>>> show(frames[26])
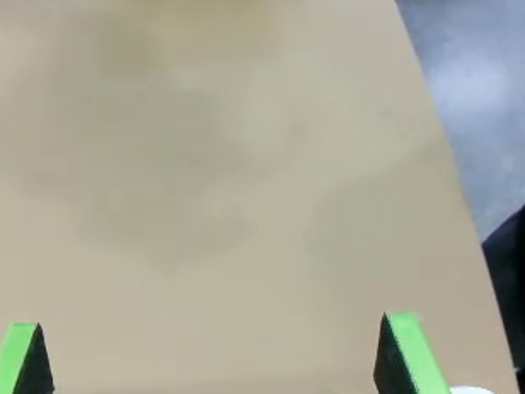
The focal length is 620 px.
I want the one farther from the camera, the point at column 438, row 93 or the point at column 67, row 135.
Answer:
The point at column 438, row 93
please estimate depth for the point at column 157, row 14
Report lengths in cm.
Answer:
72.0 centimetres
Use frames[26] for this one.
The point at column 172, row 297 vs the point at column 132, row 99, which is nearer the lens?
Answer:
The point at column 172, row 297
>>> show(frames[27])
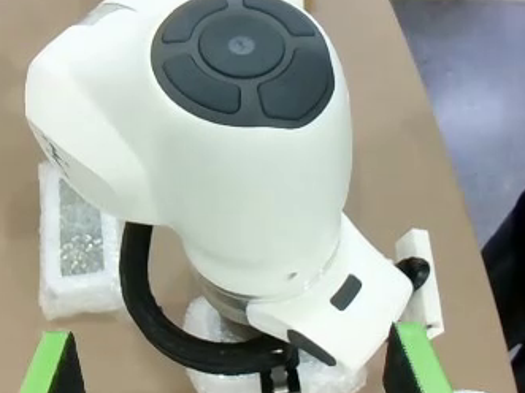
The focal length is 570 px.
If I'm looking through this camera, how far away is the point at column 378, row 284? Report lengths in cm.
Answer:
31.0 centimetres
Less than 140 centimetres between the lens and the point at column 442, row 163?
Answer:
Yes
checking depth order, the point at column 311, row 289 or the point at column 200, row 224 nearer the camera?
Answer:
The point at column 200, row 224
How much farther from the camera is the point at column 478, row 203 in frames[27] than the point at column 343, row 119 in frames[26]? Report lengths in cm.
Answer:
107.6 centimetres
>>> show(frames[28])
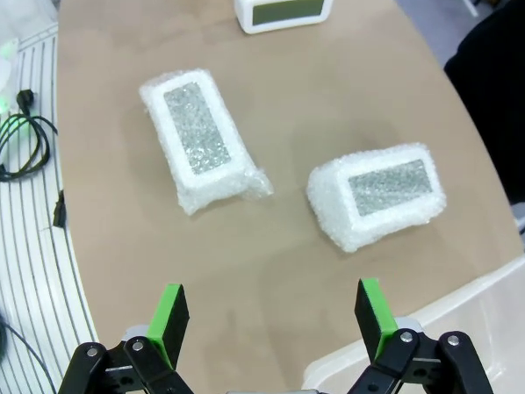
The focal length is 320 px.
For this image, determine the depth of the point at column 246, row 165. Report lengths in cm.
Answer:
32.1 centimetres
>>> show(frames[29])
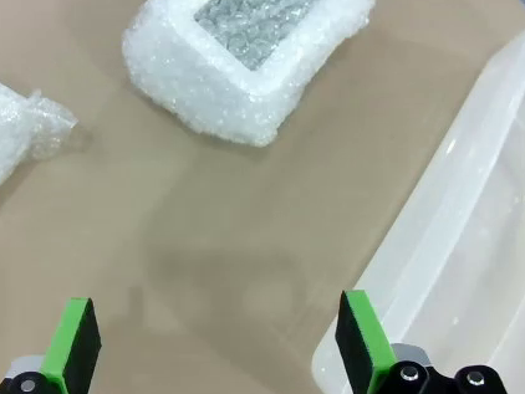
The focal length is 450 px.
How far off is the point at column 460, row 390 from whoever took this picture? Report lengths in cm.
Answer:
9.4 centimetres
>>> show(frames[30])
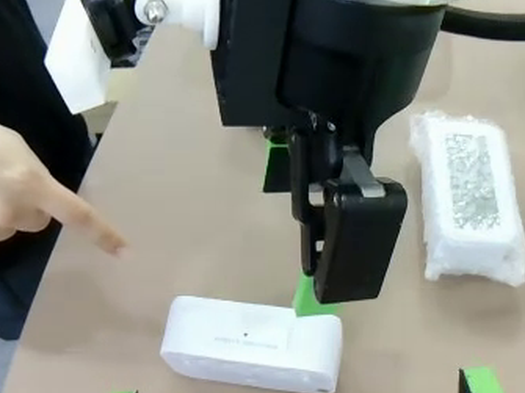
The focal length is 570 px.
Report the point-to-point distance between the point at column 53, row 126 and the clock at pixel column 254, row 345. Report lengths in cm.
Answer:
43.6 centimetres
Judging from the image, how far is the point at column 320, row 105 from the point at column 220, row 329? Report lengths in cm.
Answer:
24.3 centimetres
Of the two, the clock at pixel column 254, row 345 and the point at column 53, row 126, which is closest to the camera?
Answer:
The clock at pixel column 254, row 345
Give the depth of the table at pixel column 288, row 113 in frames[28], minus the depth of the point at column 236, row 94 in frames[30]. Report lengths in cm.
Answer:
18.6 centimetres
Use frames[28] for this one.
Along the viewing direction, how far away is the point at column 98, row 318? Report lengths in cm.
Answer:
32.1 centimetres
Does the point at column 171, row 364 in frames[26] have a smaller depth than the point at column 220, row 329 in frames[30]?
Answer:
No
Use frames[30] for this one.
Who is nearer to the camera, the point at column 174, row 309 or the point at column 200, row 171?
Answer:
The point at column 174, row 309
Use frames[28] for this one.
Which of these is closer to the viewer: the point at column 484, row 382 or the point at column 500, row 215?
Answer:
The point at column 484, row 382
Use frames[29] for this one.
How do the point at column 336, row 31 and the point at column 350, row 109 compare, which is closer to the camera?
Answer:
The point at column 336, row 31
